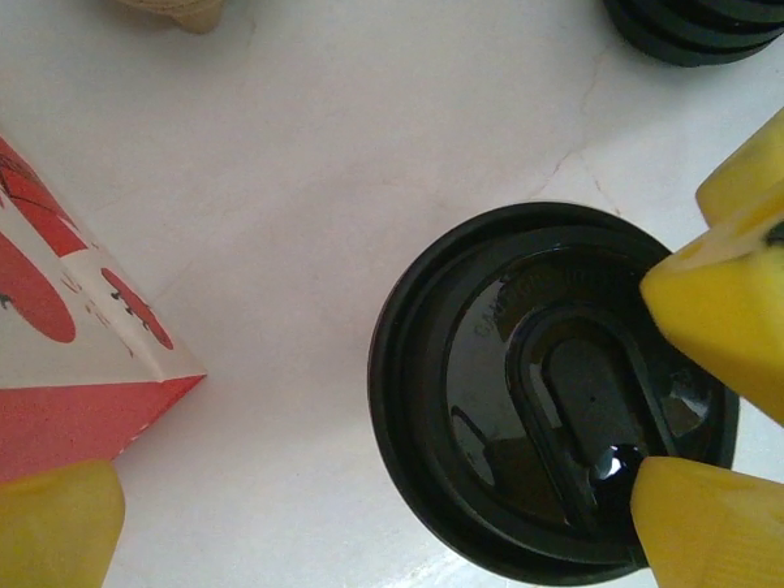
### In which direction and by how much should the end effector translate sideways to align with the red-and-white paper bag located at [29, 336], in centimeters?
7.4 centimeters left, more or less.

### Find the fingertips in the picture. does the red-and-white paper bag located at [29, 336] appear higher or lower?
In the picture, the red-and-white paper bag located at [29, 336] appears higher than the fingertips.

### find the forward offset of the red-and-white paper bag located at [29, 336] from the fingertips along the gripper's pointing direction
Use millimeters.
24 millimeters ahead.

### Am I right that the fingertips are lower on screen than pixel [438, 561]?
No.

